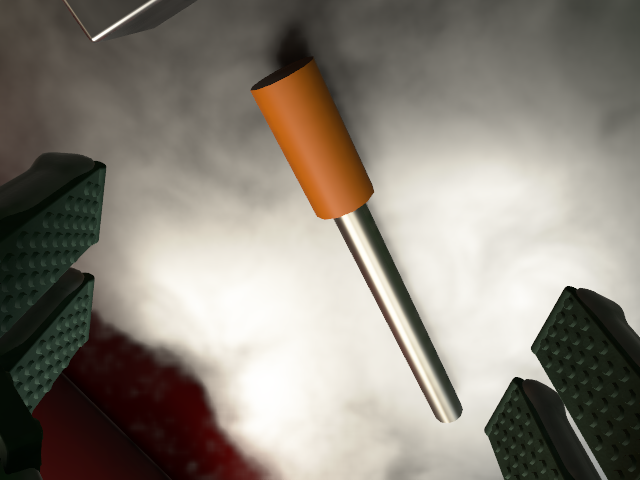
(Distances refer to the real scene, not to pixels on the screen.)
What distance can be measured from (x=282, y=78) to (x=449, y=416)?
19.6 cm

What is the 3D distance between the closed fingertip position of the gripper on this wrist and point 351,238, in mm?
99

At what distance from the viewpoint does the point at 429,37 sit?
21.2cm

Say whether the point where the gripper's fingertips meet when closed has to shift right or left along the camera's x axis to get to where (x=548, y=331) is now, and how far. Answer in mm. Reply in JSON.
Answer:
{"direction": "right", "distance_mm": 57}

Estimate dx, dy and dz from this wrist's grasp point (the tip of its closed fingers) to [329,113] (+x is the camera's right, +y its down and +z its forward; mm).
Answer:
(4, -67, 69)

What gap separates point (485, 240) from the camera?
0.25 meters

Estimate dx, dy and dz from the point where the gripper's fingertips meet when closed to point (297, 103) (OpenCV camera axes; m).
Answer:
(-0.008, -0.069, 0.061)

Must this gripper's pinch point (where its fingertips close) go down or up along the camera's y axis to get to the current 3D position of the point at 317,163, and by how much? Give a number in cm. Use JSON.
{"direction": "up", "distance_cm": 4.9}

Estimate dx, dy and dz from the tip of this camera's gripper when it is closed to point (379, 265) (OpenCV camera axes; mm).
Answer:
(27, -7, 102)

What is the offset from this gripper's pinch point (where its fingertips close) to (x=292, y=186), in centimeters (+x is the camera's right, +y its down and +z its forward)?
(-1.2, -4.3, 10.7)

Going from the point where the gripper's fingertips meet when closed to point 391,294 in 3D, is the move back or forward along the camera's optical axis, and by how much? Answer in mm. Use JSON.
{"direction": "forward", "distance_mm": 109}

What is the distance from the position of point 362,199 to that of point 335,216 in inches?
0.52

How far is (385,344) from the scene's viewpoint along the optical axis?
28.0 centimetres

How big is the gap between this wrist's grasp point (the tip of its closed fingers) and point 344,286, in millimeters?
131

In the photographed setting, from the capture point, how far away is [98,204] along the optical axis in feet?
0.39

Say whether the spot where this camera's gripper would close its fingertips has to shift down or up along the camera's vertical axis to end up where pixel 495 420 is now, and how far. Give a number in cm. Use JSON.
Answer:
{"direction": "down", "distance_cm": 3.2}

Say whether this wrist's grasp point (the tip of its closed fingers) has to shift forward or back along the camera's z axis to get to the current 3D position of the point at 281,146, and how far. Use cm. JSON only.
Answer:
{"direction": "forward", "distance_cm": 7.8}

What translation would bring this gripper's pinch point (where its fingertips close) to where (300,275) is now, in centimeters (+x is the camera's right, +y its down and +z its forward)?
(-0.9, -0.1, 12.8)

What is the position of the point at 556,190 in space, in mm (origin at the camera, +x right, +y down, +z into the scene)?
(108, -23, 240)
